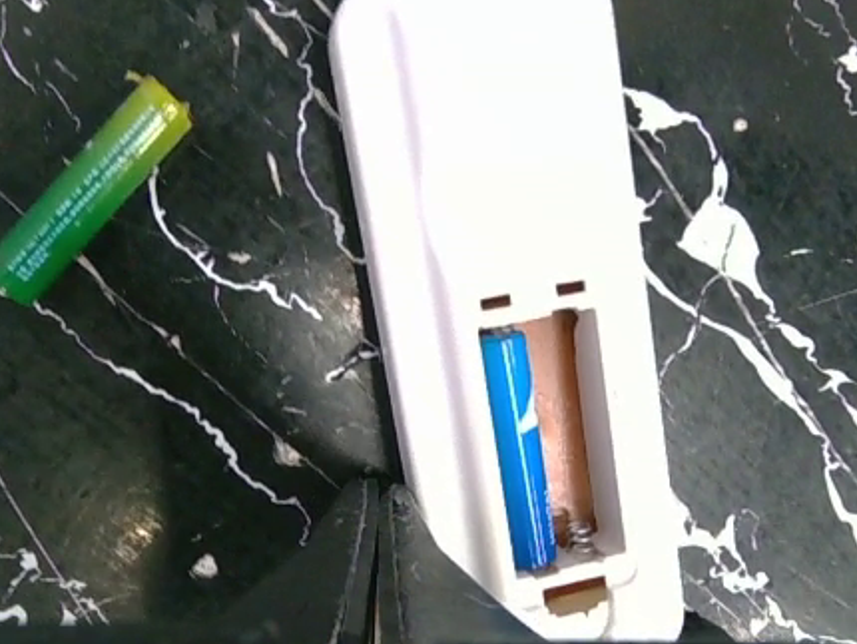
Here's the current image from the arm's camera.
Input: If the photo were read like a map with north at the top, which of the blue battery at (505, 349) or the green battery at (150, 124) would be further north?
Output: The green battery.
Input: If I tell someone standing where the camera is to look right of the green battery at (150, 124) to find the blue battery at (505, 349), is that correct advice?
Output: Yes.
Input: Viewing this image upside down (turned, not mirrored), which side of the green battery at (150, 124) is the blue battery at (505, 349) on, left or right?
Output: Left.
